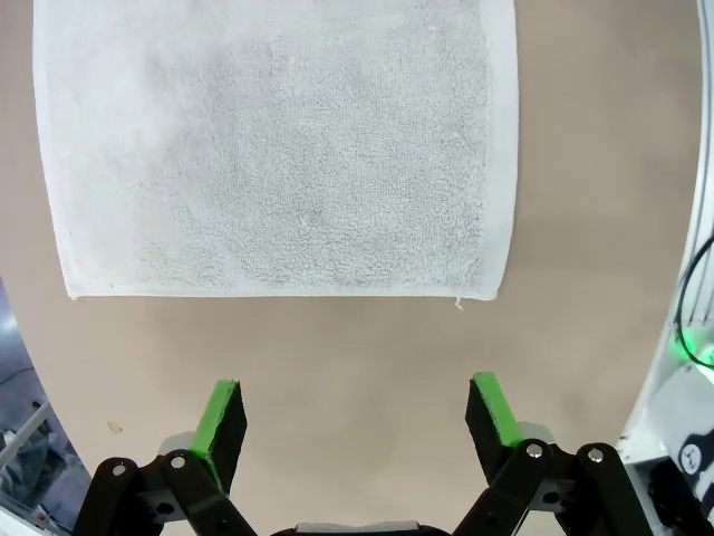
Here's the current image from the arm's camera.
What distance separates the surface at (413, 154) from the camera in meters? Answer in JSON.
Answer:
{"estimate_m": 0.222}
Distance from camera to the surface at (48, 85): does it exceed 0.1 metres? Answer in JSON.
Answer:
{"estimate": true}
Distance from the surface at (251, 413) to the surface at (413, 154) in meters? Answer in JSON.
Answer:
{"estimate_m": 0.235}
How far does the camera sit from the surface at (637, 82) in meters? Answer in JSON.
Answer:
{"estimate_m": 0.187}
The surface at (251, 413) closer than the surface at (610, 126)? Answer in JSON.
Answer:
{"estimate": false}
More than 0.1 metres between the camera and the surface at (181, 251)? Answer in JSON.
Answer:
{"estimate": true}
